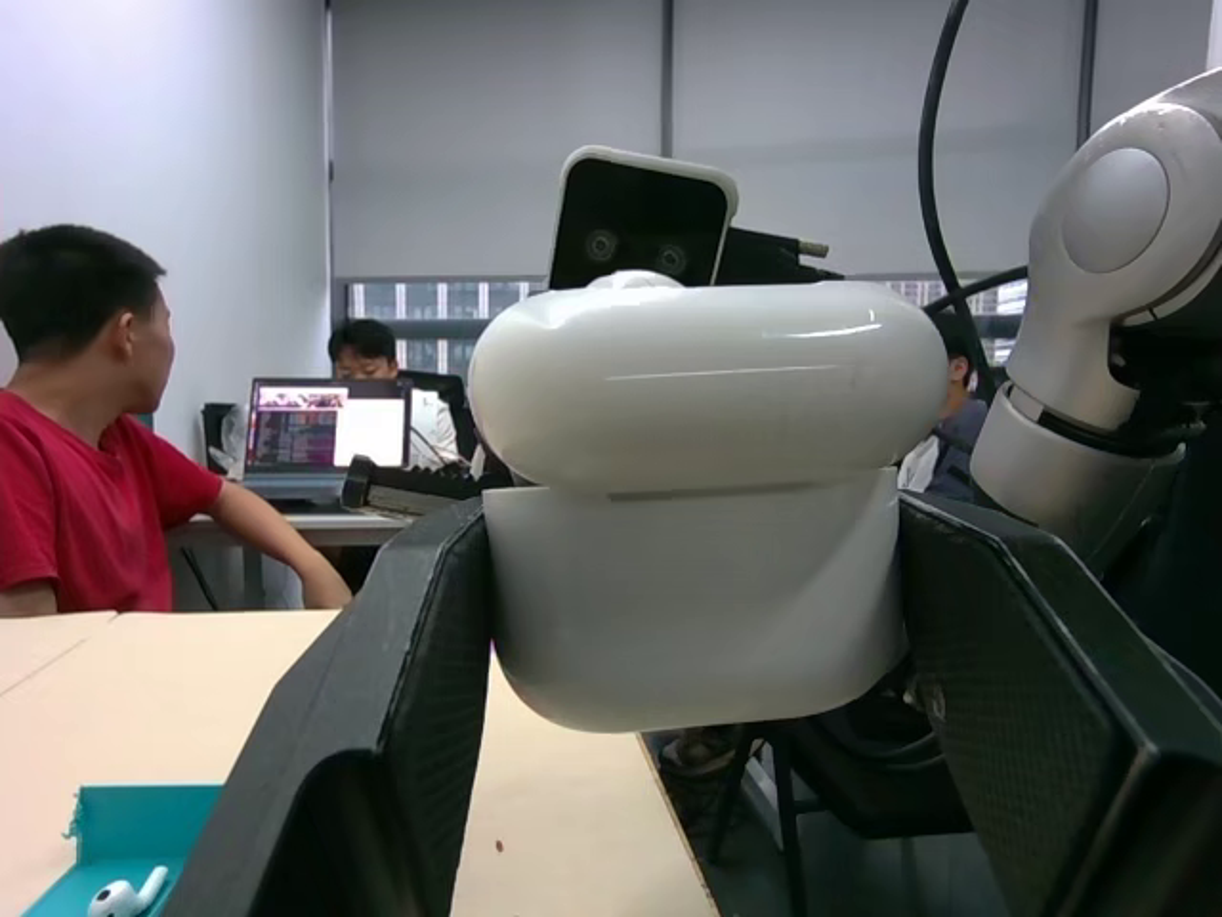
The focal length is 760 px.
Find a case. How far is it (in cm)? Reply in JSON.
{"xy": [697, 505], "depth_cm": 8.6}
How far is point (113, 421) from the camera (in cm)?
102.6
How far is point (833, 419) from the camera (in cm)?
8.0
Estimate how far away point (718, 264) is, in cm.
20.2
